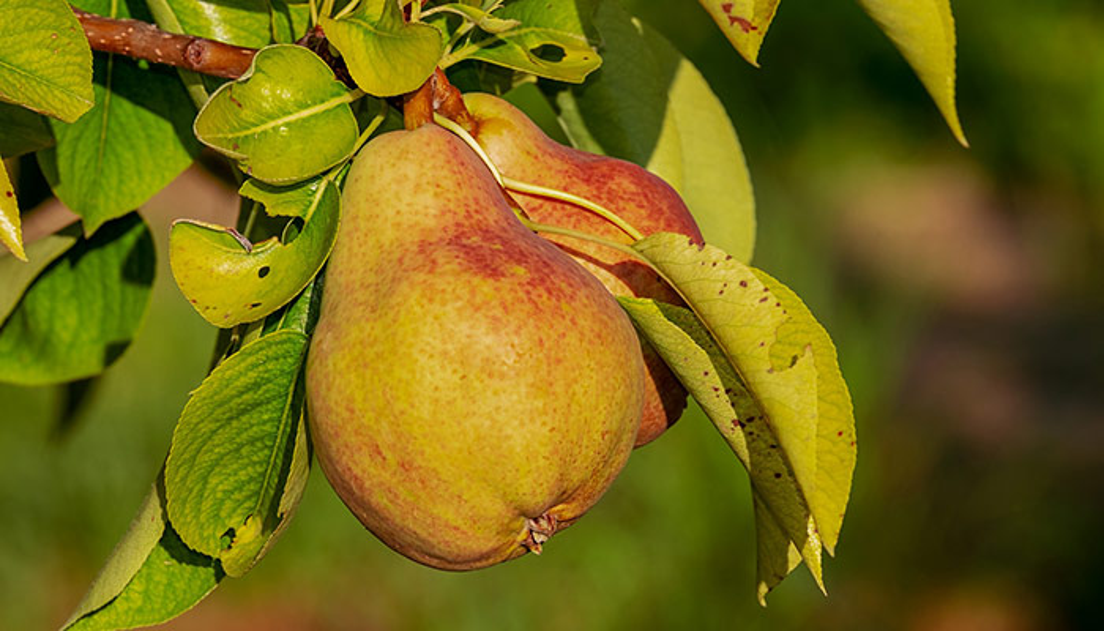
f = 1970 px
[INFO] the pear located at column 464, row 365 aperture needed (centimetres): 6.9
